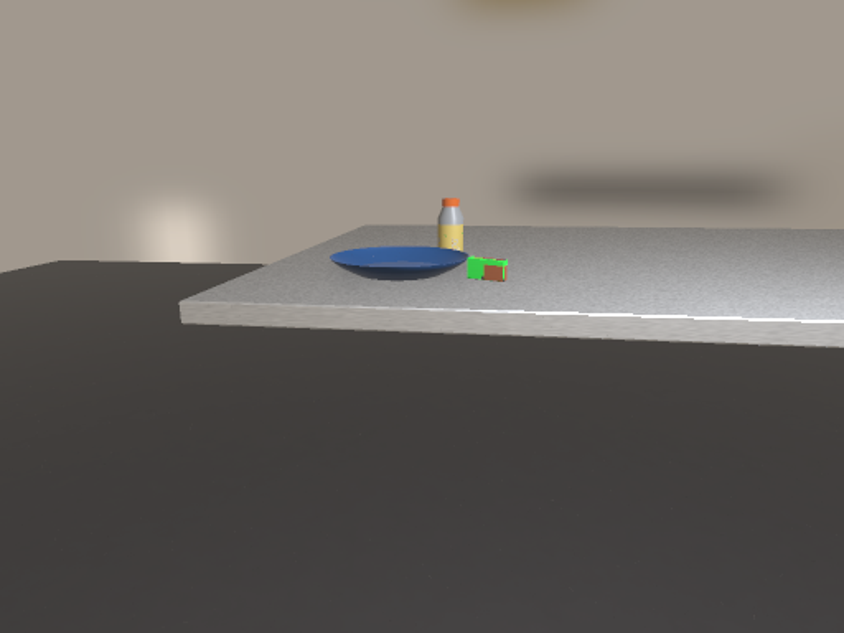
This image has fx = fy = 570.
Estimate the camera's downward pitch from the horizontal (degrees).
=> 15
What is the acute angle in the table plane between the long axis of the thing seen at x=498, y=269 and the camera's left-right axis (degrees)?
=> 33
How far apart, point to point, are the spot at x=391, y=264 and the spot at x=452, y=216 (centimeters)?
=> 14
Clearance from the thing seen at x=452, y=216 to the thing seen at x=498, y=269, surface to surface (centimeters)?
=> 14
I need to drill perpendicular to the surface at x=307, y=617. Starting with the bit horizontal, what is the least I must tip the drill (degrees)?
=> 90
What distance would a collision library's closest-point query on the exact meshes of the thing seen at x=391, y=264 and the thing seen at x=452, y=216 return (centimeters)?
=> 2
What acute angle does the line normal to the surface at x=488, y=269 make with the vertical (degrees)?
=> 89
